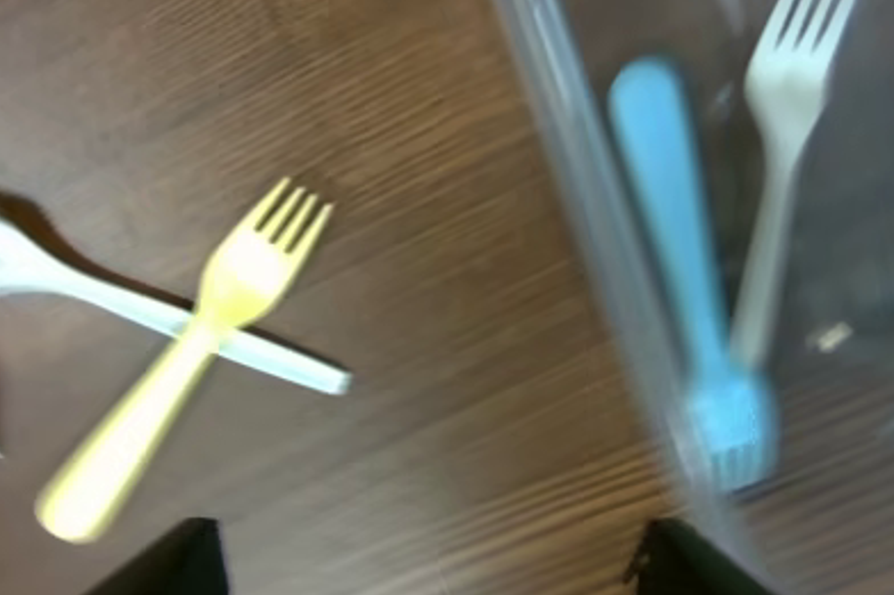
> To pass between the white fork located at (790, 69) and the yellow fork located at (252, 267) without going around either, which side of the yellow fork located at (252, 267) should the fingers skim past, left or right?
Right.
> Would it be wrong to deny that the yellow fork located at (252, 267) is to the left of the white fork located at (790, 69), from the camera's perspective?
Yes.
